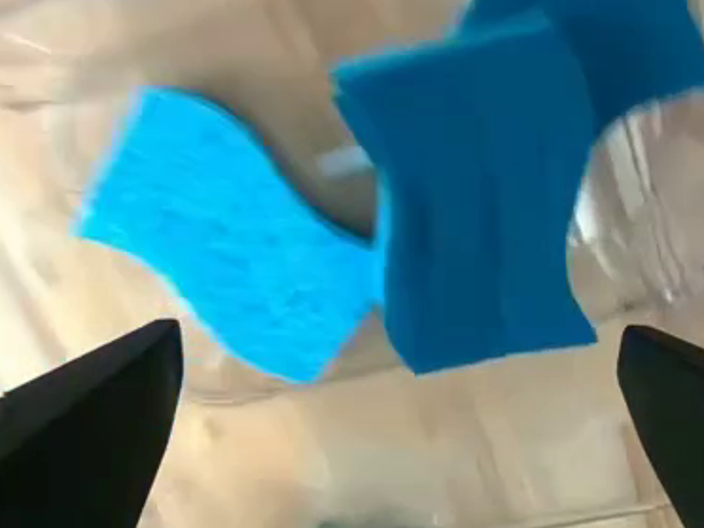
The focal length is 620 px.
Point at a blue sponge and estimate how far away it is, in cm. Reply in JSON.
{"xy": [195, 207], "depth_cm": 20.2}
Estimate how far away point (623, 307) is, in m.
0.22
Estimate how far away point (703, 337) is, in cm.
22.1
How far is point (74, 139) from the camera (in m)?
0.22
